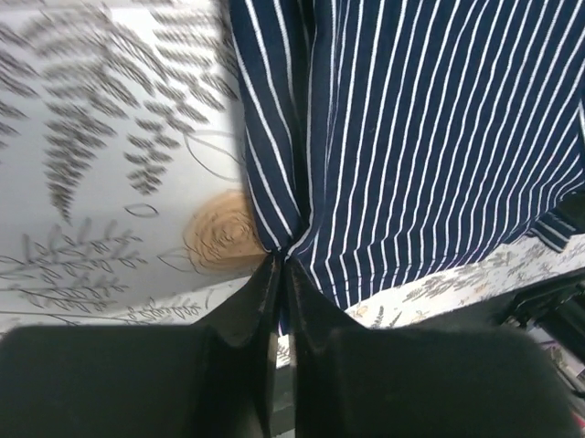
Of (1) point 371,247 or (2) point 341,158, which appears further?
(1) point 371,247

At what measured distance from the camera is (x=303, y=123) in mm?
109

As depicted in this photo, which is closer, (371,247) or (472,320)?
(371,247)

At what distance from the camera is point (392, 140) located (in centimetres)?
12.7

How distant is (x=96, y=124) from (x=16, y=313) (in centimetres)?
7.1

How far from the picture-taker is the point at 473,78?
0.408 feet

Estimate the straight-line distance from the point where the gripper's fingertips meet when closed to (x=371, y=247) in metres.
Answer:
0.043

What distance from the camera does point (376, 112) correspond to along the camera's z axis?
117 millimetres

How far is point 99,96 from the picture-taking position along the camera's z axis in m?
0.084

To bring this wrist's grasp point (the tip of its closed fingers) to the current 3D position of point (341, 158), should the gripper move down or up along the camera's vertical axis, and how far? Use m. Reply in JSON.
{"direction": "up", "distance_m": 0.040}

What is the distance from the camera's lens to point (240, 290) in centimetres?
10.3

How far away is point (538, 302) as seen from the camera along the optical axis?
0.369 metres

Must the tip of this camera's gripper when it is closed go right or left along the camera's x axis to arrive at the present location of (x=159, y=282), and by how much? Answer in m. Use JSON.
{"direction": "left", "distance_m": 0.045}

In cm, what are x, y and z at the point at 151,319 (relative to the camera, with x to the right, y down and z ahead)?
(-5.3, 3.9, 14.2)

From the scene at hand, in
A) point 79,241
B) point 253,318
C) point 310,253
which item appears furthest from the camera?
point 310,253

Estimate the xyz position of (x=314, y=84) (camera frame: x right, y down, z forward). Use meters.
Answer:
(0.008, -0.039, 0.100)

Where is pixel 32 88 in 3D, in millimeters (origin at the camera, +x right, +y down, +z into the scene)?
(-55, -30, 78)

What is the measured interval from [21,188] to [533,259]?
1.121 ft

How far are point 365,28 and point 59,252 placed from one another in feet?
0.356

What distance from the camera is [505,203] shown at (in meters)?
0.183

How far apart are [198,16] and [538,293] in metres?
0.404

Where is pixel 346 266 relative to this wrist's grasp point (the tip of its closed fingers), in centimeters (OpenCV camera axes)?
(2.9, 0.2, 1.4)

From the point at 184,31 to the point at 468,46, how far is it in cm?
9.0

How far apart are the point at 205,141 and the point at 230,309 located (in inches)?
1.89

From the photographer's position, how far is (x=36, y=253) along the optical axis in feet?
0.337

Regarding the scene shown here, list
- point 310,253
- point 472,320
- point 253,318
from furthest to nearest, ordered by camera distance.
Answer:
point 472,320 → point 310,253 → point 253,318

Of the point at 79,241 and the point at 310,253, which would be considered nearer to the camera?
the point at 79,241
